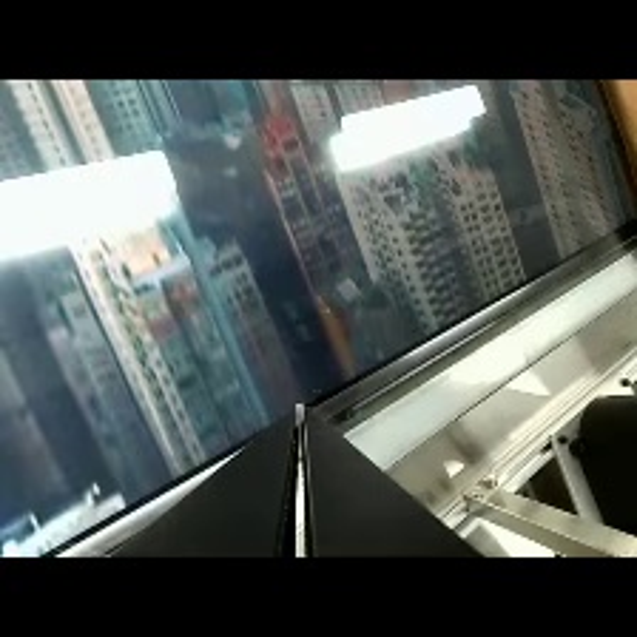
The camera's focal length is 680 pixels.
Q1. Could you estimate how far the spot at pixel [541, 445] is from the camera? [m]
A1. approx. 0.583 meters

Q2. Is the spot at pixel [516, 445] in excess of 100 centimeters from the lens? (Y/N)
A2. N

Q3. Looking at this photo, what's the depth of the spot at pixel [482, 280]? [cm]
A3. approx. 60.5 centimeters

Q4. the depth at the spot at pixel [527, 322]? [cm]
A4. approx. 62.4 centimeters

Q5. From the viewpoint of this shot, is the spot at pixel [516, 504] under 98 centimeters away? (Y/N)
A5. Y

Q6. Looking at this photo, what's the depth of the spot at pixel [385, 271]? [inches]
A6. approx. 20.9 inches

